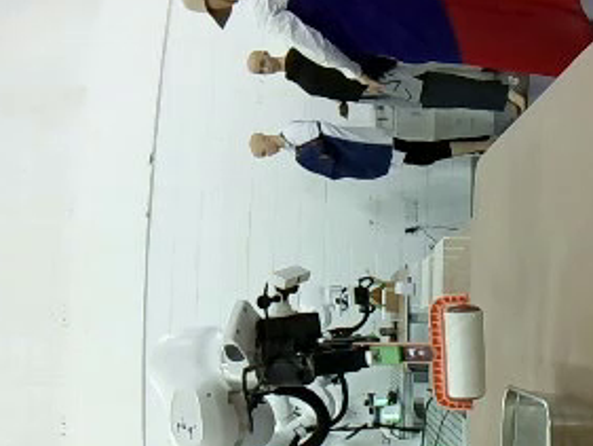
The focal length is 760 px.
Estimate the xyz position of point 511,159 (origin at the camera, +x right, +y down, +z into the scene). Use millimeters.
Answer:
(294, -92, 1030)

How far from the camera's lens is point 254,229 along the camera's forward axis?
4.790 meters

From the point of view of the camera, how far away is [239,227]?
187.98 inches

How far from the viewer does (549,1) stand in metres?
2.439

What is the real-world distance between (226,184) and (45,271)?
4.086 ft

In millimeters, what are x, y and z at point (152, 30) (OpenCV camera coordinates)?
(-968, -1268, 4916)

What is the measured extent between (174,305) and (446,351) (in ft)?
12.786

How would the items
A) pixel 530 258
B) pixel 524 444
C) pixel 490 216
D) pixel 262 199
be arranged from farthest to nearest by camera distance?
pixel 262 199 > pixel 490 216 > pixel 530 258 > pixel 524 444

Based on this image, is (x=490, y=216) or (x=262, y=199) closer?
(x=490, y=216)

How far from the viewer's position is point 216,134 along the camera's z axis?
483.8 cm

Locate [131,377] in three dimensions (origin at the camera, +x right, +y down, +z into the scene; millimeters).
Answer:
(-1011, 896, 4495)

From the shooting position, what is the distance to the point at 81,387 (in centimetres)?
444.3

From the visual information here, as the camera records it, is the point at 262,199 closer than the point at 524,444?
No

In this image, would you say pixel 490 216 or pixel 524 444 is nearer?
pixel 524 444

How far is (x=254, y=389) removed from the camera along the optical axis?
0.926 meters

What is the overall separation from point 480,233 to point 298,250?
359.9 cm

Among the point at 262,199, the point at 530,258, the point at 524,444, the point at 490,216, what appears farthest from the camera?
the point at 262,199

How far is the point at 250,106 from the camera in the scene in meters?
4.896

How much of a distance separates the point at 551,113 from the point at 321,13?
1672 mm

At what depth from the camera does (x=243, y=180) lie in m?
4.823

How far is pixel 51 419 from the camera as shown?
14.383 feet

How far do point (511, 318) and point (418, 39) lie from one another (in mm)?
1612

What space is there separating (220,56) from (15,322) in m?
2.097
